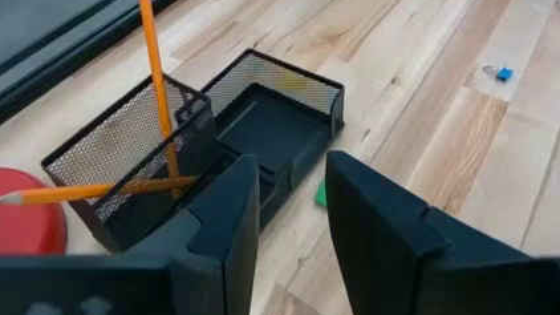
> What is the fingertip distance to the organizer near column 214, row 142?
8.7 in
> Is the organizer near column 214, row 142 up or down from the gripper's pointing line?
down
